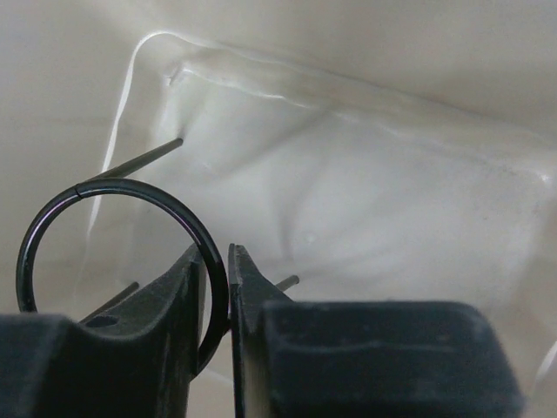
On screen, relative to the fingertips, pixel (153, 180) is higher.
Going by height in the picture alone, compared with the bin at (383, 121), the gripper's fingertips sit lower.
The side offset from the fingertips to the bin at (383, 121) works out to 0.10 m to the right.
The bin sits 0.22 m from the camera.
